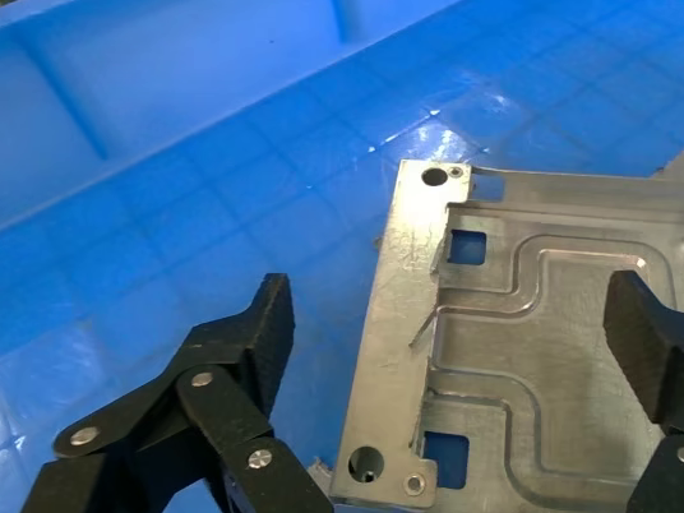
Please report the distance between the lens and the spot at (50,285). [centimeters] 30.8
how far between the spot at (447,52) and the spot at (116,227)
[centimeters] 24.2
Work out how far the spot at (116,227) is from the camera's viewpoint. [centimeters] 32.7
